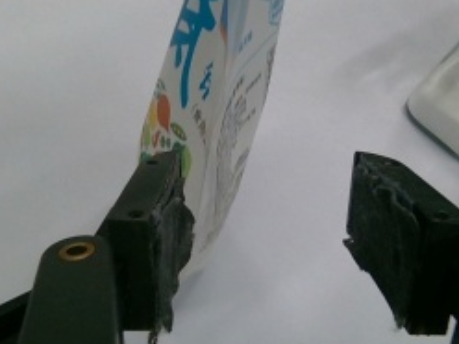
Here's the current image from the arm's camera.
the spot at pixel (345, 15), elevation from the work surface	0.0 cm
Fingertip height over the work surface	10.8 cm
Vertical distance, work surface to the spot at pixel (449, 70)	4.6 cm
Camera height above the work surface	19.8 cm
